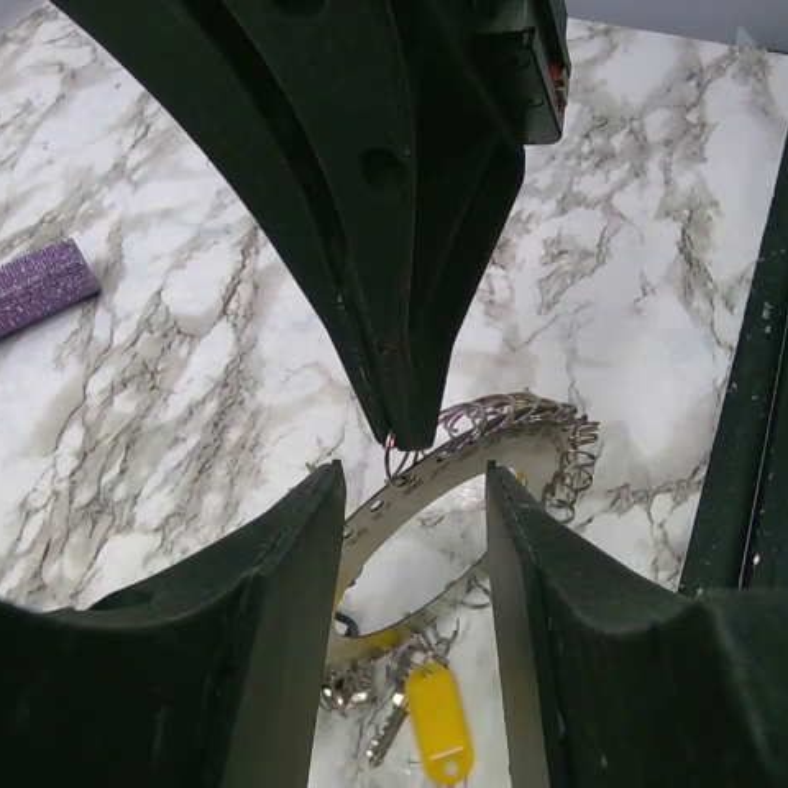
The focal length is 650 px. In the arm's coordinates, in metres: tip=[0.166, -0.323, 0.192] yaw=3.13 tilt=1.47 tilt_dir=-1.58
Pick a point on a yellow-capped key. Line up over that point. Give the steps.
Yellow-capped key: pixel (439, 718)
Going straight down, the gripper lands at: (451, 657)
Offset right in the image ~ -0.006 m
Offset up in the image ~ -0.025 m
Image right, in the arm's axes = (cos(yaw), sin(yaw)) = (cos(3.13), sin(3.13)) = (-1.000, 0.012)
Image up, in the arm's axes = (-sin(yaw), cos(yaw)) = (-0.012, -1.000)
Move = offset right * image right + offset up * image up = -0.006 * (-1.000, 0.012) + (-0.025) * (-0.012, -1.000) = (0.006, 0.025) m
New position = tip + move = (0.166, -0.323) + (0.006, 0.025) = (0.172, -0.298) m
Length of the move = sqrt(0.006**2 + 0.025**2) = 0.026 m
Lined up before moving (within 0.02 m)? 0.026 >= 0.02, so no
